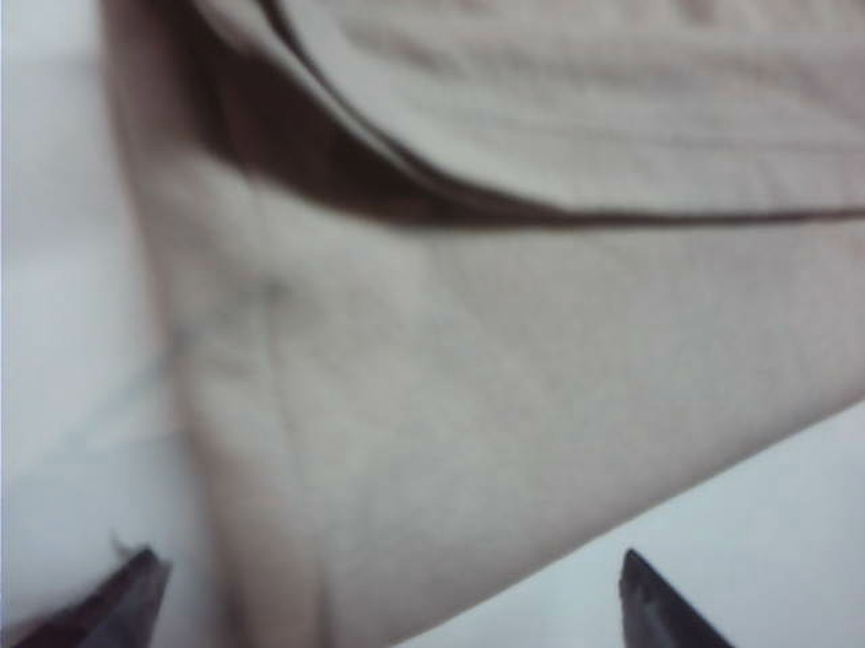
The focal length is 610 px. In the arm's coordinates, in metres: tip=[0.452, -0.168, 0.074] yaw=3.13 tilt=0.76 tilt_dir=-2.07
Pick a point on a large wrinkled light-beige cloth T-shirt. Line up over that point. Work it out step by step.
Large wrinkled light-beige cloth T-shirt: at (508, 266)
Spot straight below the gripper: (336, 536)
Gap right in the image ≈ 0.035 m
Gap up in the image ≈ 0.057 m
Image right, in the arm's axes = (cos(yaw), sin(yaw)) = (cos(3.13), sin(3.13)) = (-1.000, 0.012)
Image up, in the arm's axes = (-sin(yaw), cos(yaw)) = (-0.012, -1.000)
Move = gap right × image right + gap up × image up = 0.035 × (-1.000, 0.012) + 0.057 × (-0.012, -1.000) = (-0.036, -0.057) m
Goal = tip + move = (0.452, -0.168) + (-0.036, -0.057) = (0.416, -0.225) m
Distance to move = √((-0.036)² + (-0.057)²) = 0.067 m
Lined up to begin with (within 0.02 m)? 0.067 ≥ 0.02, so no
